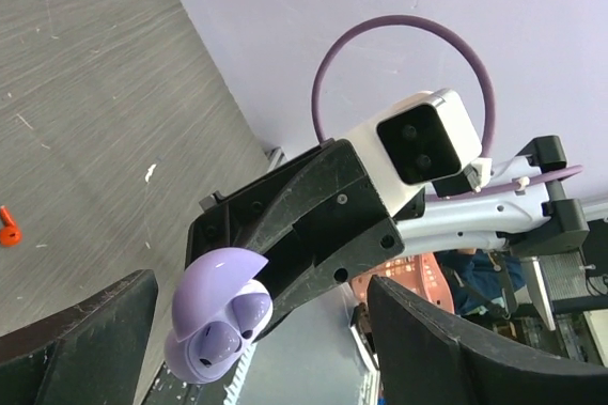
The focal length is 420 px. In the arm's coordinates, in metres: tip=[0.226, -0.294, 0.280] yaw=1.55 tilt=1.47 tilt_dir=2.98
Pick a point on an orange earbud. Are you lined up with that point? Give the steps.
Orange earbud: at (8, 235)
Spot straight below the gripper: (253, 280)
Gap right in the picture ≈ 0.012 m (as if seen from straight overhead; perspective puts the point's pixel left of the landing spot)
Gap up in the picture ≈ 0.099 m
Picture right, in the arm's axes = (cos(yaw), sin(yaw)) = (cos(1.55), sin(1.55)) = (0.021, 1.000)
Picture up, in the arm's axes = (-sin(yaw), cos(yaw)) = (-1.000, 0.021)
Move = gap right × picture right + gap up × picture up = 0.012 × (0.021, 1.000) + 0.099 × (-1.000, 0.021) = (-0.099, 0.014) m
Goal = tip + move = (0.226, -0.294) + (-0.099, 0.014) = (0.127, -0.280) m
Distance to move = √((-0.099)² + 0.014²) = 0.100 m
Lined up (within 0.02 m)? 0.100 ≥ 0.02, so no
